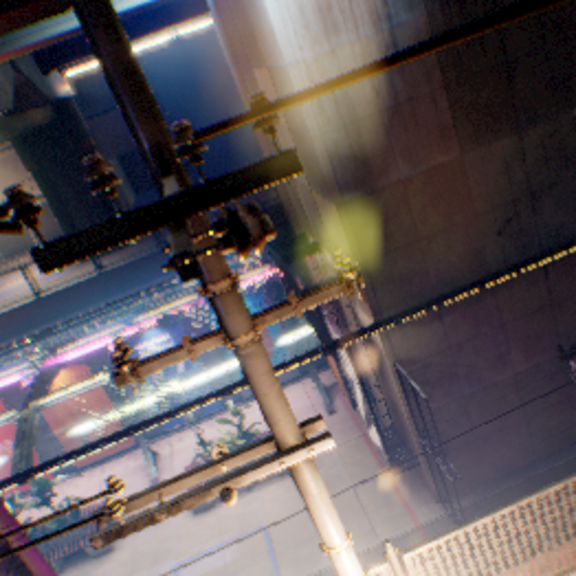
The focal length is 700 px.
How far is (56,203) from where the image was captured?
3682 cm

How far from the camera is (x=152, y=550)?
74.6 feet

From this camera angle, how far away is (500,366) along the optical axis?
733 inches

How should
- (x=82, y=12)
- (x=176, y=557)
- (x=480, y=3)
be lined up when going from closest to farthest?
(x=82, y=12)
(x=480, y=3)
(x=176, y=557)

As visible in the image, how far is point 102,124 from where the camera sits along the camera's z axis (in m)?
47.1

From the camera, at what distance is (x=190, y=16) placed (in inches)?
1031

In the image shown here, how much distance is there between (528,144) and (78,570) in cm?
1919

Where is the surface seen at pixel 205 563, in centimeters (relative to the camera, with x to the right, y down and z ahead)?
(-252, 854, 2097)

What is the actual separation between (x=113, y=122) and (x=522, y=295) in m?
34.6

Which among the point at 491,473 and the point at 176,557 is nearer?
the point at 491,473

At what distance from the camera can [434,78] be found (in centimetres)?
1653

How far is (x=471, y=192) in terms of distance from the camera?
17.3 metres

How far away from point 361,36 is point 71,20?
5.69 meters

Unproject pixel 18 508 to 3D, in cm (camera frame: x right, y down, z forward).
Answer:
(-889, 752, 2385)

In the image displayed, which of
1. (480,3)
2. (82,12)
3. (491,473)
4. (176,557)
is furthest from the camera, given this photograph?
(176,557)

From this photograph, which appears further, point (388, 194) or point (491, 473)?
point (491, 473)

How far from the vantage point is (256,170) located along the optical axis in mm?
2831

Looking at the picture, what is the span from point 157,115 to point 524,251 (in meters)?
15.1

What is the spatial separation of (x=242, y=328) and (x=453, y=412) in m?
15.1

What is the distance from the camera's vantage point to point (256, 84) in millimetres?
22162

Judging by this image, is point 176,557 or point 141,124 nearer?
point 141,124

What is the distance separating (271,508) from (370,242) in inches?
397

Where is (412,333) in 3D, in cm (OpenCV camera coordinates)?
(325, 122, 1795)
